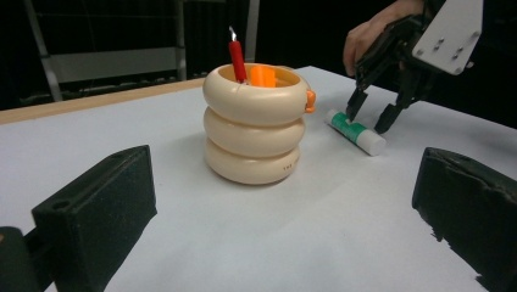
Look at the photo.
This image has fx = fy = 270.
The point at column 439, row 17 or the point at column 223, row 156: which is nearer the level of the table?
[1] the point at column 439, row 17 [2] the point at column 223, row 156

[2] the point at column 223, row 156

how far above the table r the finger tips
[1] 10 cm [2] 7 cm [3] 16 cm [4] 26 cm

[1] 10 cm

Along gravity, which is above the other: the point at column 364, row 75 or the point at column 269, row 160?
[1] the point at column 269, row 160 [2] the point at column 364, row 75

[2] the point at column 364, row 75

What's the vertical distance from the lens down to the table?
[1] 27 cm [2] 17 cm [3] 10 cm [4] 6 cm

[2] 17 cm

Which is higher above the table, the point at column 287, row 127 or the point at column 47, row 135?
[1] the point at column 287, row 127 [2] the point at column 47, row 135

[1] the point at column 287, row 127

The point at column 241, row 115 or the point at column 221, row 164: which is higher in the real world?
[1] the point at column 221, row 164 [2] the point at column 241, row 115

[2] the point at column 241, row 115

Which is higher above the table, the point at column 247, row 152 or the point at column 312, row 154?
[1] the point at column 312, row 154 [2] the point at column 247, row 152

[2] the point at column 247, row 152

